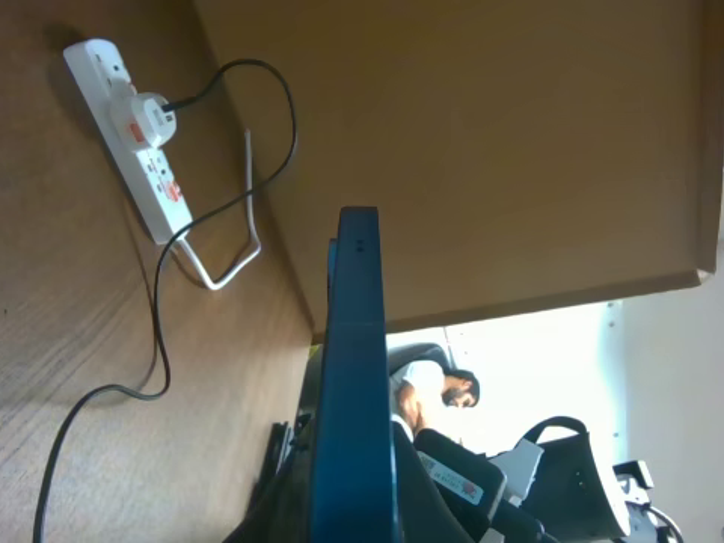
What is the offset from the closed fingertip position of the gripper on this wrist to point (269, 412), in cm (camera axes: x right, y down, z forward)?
(-13.8, 17.7, 63.7)

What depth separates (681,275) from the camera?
0.937m

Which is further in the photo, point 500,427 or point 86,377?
point 500,427

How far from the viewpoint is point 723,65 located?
0.767 m

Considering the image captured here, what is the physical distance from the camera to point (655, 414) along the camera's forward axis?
3.099m

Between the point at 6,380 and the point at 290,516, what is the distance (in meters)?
0.351

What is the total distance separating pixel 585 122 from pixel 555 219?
0.177 m

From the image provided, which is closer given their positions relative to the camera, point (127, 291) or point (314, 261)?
point (127, 291)

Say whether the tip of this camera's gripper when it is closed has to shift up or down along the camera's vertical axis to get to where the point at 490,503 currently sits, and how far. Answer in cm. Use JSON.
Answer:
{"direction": "down", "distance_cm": 5.9}

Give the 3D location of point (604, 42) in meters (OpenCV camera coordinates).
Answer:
(0.383, -0.361, 0.765)

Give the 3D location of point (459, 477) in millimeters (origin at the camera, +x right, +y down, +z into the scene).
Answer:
(41, 87, 207)

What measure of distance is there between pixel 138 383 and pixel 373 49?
62.2cm

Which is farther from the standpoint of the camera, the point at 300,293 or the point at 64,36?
the point at 300,293

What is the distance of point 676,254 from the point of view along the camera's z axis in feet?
3.026

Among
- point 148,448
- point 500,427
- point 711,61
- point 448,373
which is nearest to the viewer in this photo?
point 148,448

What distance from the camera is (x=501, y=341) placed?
2.970m

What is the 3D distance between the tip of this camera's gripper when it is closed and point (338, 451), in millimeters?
26

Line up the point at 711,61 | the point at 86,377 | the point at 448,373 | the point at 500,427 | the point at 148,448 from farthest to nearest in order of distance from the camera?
the point at 500,427
the point at 448,373
the point at 711,61
the point at 148,448
the point at 86,377

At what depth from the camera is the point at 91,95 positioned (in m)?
0.467

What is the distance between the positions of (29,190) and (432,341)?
2.728 meters

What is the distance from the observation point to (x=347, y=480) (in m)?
0.067

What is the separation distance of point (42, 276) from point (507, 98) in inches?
28.31

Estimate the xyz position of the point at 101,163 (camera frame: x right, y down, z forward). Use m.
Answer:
(-0.250, -0.104, 0.471)

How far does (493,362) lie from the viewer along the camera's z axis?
3.030 meters

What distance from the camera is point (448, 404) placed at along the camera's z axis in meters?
2.849

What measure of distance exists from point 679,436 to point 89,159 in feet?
12.320

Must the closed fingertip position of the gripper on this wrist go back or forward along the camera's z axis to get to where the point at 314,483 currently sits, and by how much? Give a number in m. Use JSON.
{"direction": "back", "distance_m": 0.028}
